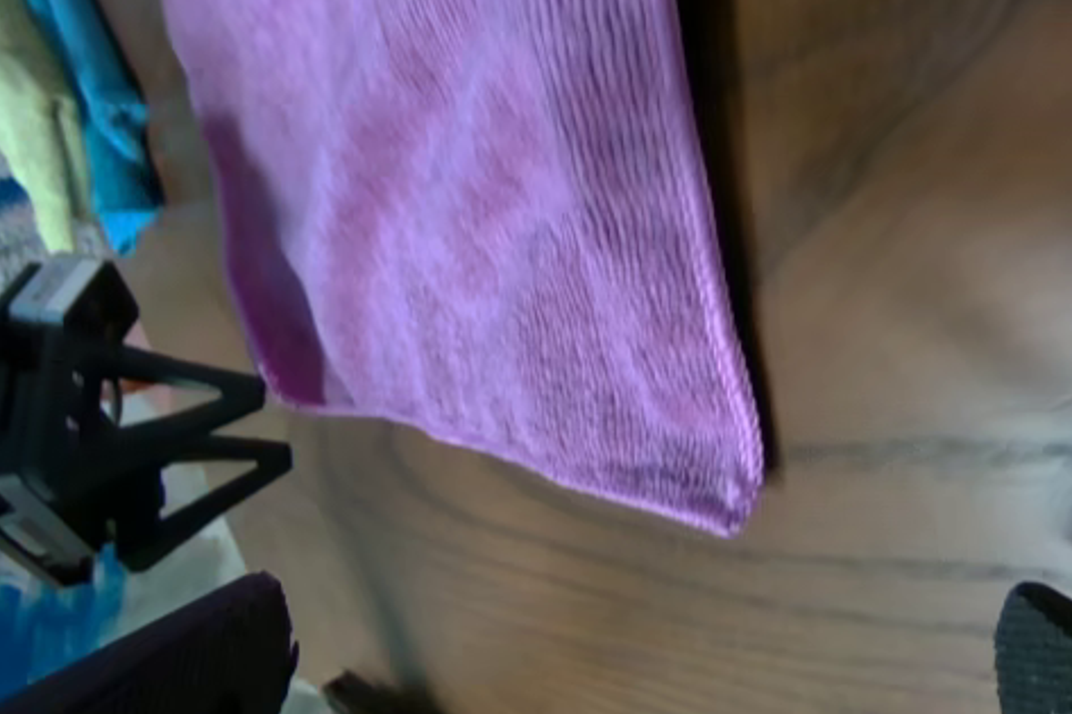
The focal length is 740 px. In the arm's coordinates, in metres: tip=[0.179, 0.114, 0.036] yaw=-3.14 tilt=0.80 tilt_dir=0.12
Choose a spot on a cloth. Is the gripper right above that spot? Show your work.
Cloth: pixel (445, 114)
Going straight down, the gripper lands at: (853, 464)
Gap right in the picture ≈ -0.114 m
Gap up in the picture ≈ 0.043 m
Picture right, in the arm's axes = (cos(yaw), sin(yaw)) = (cos(-3.14), sin(-3.14)) = (-1.000, -0.002)
Picture up, in the arm's axes = (-sin(yaw), cos(yaw)) = (0.002, -1.000)
Move = gap right × picture right + gap up × picture up = -0.114 × (-1.000, -0.002) + 0.043 × (0.002, -1.000) = (0.114, -0.043) m
New position = tip + move = (0.179, 0.114) + (0.114, -0.043) = (0.293, 0.071) m
Distance to move = √(0.114² + (-0.043)²) = 0.122 m
Lined up (within 0.02 m)? 0.122 ≥ 0.02, so no
